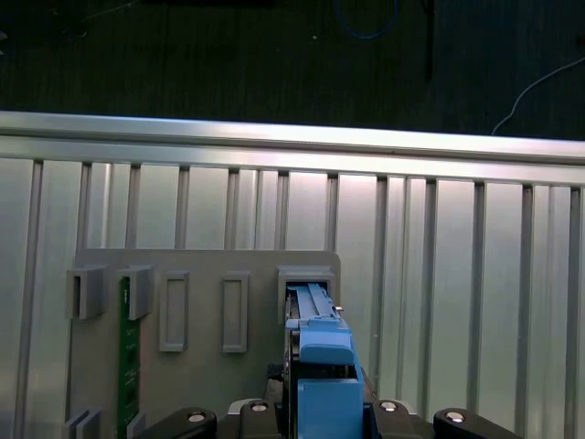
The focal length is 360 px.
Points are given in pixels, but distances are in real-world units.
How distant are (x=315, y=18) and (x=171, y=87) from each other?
48.3cm

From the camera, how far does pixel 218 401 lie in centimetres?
27.5

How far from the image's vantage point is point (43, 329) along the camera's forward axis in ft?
0.92

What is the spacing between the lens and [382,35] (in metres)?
1.09

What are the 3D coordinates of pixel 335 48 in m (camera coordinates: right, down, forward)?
(0.127, -0.531, 1.086)

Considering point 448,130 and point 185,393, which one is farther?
point 448,130

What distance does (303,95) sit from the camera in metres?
1.08

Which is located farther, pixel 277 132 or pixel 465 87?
pixel 465 87

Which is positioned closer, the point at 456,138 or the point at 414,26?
the point at 456,138

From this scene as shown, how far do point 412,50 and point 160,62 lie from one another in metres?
0.76

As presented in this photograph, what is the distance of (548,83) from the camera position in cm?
110.0

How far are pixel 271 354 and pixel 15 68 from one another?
4.197 ft

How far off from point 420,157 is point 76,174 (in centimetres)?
27.5

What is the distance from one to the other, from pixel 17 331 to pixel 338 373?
28.3 cm

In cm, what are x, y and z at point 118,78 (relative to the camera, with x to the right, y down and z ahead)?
(-52.5, -43.9, 107.9)

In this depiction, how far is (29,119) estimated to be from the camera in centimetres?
28.7

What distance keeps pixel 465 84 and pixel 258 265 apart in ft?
3.55

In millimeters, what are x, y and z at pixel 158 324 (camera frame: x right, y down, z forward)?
(-103, 77, 276)

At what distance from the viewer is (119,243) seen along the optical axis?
0.28m

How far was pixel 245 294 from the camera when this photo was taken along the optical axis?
0.27 m

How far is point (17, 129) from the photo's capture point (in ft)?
0.94
